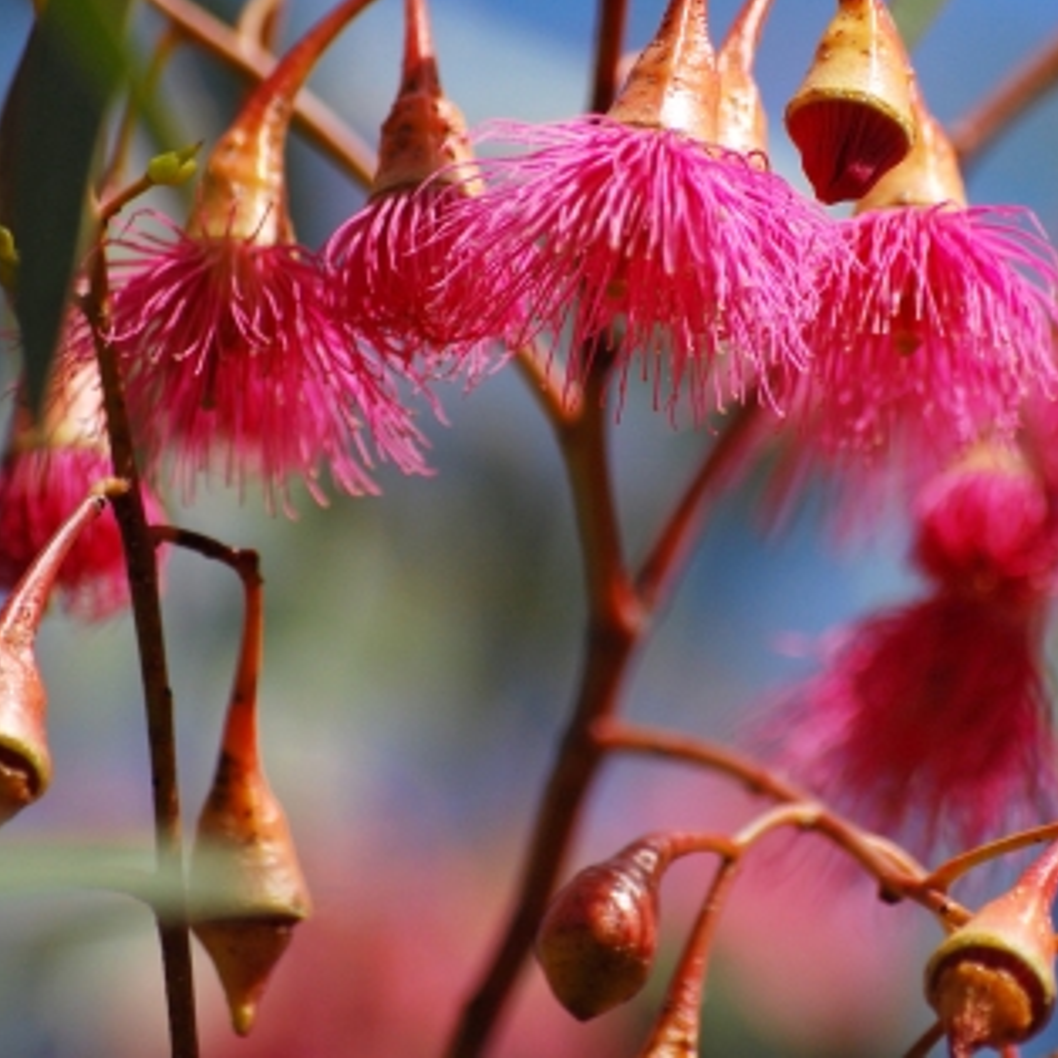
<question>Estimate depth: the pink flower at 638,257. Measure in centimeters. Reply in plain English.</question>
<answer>Looking through the camera, the pink flower at 638,257 is about 31.0 centimeters away.</answer>
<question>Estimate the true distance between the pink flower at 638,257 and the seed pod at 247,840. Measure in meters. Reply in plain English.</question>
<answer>Taking depth into account, the pink flower at 638,257 and the seed pod at 247,840 are 0.061 meters apart.</answer>
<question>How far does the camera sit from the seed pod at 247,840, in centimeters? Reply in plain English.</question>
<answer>From the lens, the seed pod at 247,840 is about 29.6 centimeters away.</answer>
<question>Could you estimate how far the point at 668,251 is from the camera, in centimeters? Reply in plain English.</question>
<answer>From the viewpoint of this photo, the point at 668,251 is 30.5 centimeters away.</answer>
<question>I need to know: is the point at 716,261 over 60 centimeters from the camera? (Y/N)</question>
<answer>N</answer>
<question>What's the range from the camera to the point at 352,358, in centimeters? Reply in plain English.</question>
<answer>The camera sees the point at 352,358 at a depth of 32.2 centimeters.</answer>
